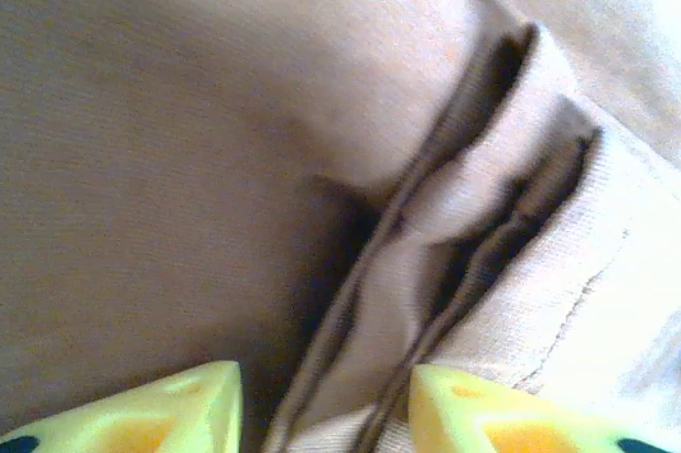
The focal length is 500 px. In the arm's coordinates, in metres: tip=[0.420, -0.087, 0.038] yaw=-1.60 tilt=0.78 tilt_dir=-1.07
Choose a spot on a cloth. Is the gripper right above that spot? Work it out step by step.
Cloth: pixel (187, 92)
Going straight down, the gripper lands at: (326, 387)
Gap right in the picture ≈ -0.020 m
Gap up in the picture ≈ 0.053 m
Picture right, in the arm's axes = (cos(yaw), sin(yaw)) = (cos(-1.60), sin(-1.60)) = (-0.029, -1.000)
Picture up, in the arm's axes = (-sin(yaw), cos(yaw)) = (1.000, -0.029)
Move = gap right * picture right + gap up * picture up = -0.020 * (-0.029, -1.000) + 0.053 * (1.000, -0.029) = (0.054, 0.018) m
Goal = tip + move = (0.420, -0.087) + (0.054, 0.018) = (0.474, -0.069) m
Length of the move = sqrt(0.054^2 + 0.018^2) = 0.057 m
Lined up (within 0.02 m)? 0.057 >= 0.02, so no
